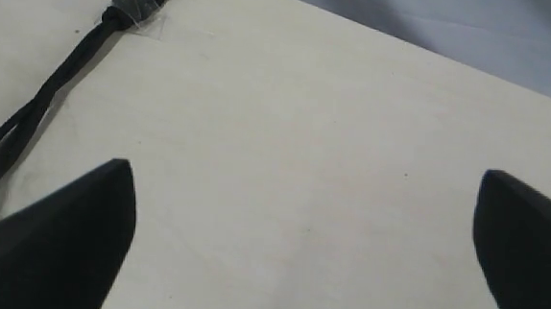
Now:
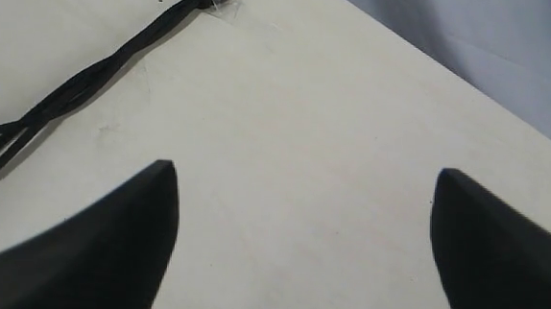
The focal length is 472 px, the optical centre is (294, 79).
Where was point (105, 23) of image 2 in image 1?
[17, 66]
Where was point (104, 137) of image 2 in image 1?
[29, 184]
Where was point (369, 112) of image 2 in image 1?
[322, 97]
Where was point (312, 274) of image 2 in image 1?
[288, 279]
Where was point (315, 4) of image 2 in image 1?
[247, 2]
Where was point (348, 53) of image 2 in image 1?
[291, 42]
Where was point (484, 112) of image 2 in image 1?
[444, 72]
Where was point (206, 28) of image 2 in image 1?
[132, 48]
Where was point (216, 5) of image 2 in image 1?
[137, 23]
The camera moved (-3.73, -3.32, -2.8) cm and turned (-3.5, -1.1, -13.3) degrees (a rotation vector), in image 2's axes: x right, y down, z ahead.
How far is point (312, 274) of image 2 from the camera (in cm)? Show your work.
Match in image 1: (288, 279)
Lens distortion: small
Without the rotation = (288, 279) rotated by (3.5, 1.1, 13.3) degrees = (256, 240)
Disparity in x = 256 - 312 = -56 px
Pixels from centre = 256 - 294 = -38 px
Depth = (focal length * move right - pixels from centre * move ahead) / disparity = (472 * (-3.73) - (-38) * (-2.8)) / (-56) = (-1760.56 - 106.4) / (-56) = -1866.96 / (-56) = 33.3 cm
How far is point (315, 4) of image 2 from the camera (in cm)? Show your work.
Match in image 1: (247, 2)
Lens distortion: small
Without the rotation = (247, 2) rotated by (3.5, 1.1, 13.3) degrees = (278, -35)
Disparity in y = -35 - 4 = -39 px
Pixels from centre = -35 - 79 = -114 px
Depth = (focal length * move down - pixels from centre * move ahead) / disparity = (472 * (-3.32) - (-114) * (-2.8)) / (-39) = (-1567.04 - 319.2) / (-39) = -1886.24 / (-39) = 48.4 cm
